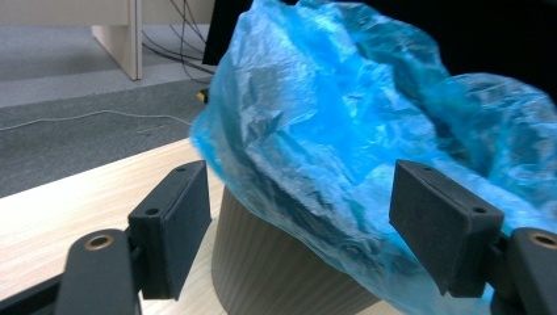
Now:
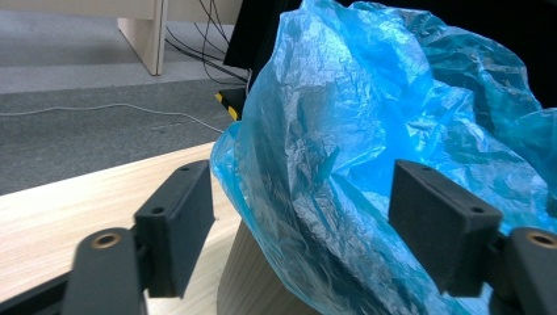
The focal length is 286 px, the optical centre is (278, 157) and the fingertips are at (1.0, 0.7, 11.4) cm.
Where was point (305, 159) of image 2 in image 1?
[255, 120]
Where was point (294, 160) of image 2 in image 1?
[246, 120]
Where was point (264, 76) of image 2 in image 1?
[224, 63]
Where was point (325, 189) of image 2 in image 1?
[274, 141]
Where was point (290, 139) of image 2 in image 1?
[244, 107]
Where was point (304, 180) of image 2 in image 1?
[254, 134]
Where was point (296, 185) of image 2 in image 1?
[248, 137]
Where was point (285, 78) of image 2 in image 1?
[239, 63]
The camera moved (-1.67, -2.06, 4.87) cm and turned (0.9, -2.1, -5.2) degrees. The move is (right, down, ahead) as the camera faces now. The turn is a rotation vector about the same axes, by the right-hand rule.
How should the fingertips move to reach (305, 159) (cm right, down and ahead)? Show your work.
Same point in image 1: (255, 120)
Lens distortion: small
With the camera's turn undone = (255, 120) rotated by (-0.9, 2.1, 5.2) degrees = (269, 123)
Shift in x = 269 - 305 = -36 px
Pixels from centre = 269 - 278 = -9 px
Depth = (focal length * move right - pixels from centre * move ahead) / shift = (286 * (-1.67) - (-9) * 4.87) / (-36) = (-477.62 - (-43.83)) / (-36) = -433.79 / (-36) = 12.0 cm
Right of the camera = (x - centre x) * depth / focal length = (305 - 278) * 12.0 / 286 = 1.1 cm
Down from the camera = (y - centre y) * depth / focal length = (159 - 157) * 12.0 / 286 = 0.1 cm
From the fingertips = (right, down, depth) - fingertips = (1.1, 0.1, 12.0) - (1.0, 0.7, 11.4) = (0.1, -0.6, 0.6) cm
Would closing now pinch that exact spot? maybe
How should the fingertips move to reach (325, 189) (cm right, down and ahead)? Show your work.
Same point in image 1: (274, 141)
Lens distortion: small
With the camera's turn undone = (274, 141) rotated by (-0.9, 2.1, 5.2) degrees = (286, 146)
Shift in y = 146 - 189 = -43 px
Pixels from centre = 146 - 157 = -11 px
Depth = (focal length * move down - pixels from centre * move ahead) / shift = (286 * (-2.06) - (-11) * 4.87) / (-43) = (-589.16 - (-53.57)) / (-43) = -535.59 / (-43) = 12.5 cm
Right of the camera = (x - centre x) * depth / focal length = (325 - 278) * 12.5 / 286 = 2.1 cm
Down from the camera = (y - centre y) * depth / focal length = (189 - 157) * 12.5 / 286 = 1.4 cm
From the fingertips = (right, down, depth) - fingertips = (2.1, 1.4, 12.5) - (1.0, 0.7, 11.4) = (1.1, 0.7, 1.1) cm
Would closing now pinch that exact spot? maybe
